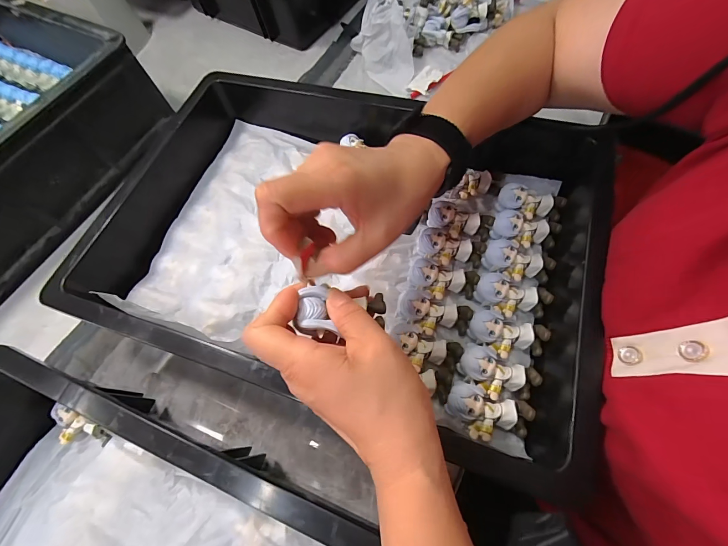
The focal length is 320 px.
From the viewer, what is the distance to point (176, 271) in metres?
0.344

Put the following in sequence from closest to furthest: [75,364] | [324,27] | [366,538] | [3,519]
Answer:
[366,538]
[3,519]
[75,364]
[324,27]

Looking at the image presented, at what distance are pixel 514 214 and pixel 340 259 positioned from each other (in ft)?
0.634

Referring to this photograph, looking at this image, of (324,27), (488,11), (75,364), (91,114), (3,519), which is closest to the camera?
(3,519)

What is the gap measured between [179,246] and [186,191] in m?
0.094

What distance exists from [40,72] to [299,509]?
68.0 cm

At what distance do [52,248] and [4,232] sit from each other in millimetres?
49

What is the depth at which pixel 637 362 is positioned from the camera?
0.666 ft

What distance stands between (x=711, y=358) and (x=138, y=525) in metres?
0.385

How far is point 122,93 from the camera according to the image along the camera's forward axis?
408 mm

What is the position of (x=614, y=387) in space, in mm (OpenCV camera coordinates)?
(158, 73, 204)

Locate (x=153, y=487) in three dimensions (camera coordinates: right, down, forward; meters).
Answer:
(-0.163, 0.166, 0.250)

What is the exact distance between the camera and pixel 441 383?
0.880ft

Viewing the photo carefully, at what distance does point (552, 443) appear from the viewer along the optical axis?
9.55 inches

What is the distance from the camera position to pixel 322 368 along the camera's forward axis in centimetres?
16.2

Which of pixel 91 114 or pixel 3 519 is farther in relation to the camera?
pixel 91 114

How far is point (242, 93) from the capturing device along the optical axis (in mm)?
386

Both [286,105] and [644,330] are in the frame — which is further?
[286,105]

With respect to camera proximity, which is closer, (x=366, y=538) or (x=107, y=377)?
(x=366, y=538)

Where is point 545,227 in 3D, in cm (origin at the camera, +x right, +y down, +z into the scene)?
(17.5, -4.4, 31.0)

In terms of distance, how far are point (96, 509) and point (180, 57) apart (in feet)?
2.029

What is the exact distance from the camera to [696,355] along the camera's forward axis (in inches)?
7.08

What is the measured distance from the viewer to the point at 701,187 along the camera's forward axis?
18.5 cm
